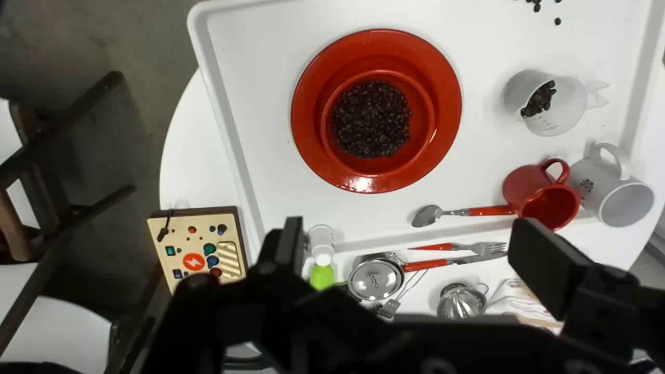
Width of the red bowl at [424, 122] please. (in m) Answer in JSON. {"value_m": 0.170}
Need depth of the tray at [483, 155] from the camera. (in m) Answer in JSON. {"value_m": 0.644}
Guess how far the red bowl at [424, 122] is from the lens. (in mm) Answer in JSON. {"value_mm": 578}
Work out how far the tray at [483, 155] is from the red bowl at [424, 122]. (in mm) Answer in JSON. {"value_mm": 141}
